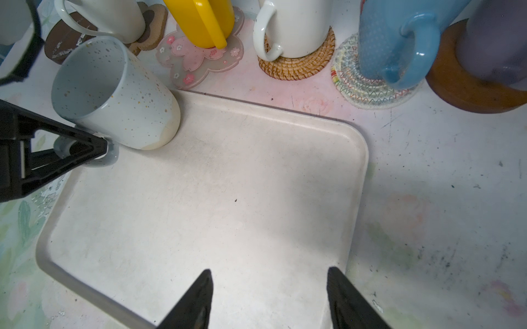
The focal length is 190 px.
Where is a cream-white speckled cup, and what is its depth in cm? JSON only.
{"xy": [114, 93], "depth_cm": 17.8}
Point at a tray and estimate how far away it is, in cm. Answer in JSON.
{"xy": [229, 199], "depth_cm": 22.5}
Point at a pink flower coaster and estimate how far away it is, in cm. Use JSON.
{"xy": [194, 57], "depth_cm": 29.7}
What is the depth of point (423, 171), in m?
0.194
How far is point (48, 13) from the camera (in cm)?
41.8
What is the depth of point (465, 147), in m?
0.192
